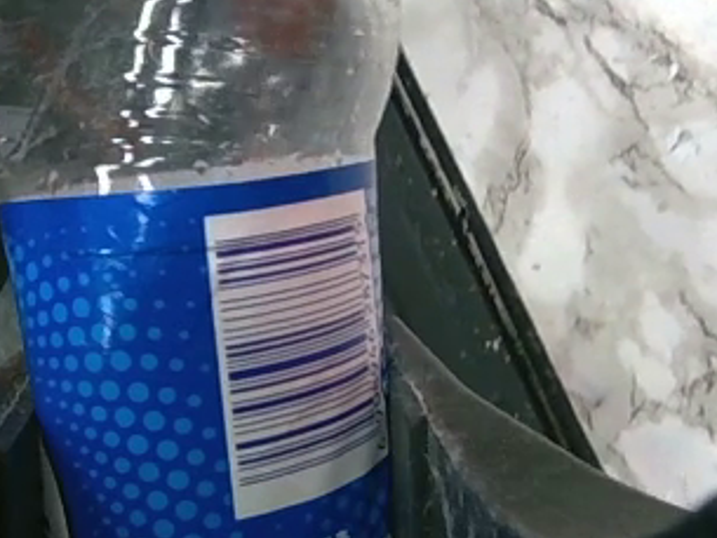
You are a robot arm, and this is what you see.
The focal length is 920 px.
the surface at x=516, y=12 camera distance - 407 millimeters
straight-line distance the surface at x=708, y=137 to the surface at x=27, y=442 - 324 millimeters
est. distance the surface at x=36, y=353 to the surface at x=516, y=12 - 342 millimeters
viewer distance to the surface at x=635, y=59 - 380 millimeters
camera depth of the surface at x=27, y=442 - 102 millimeters
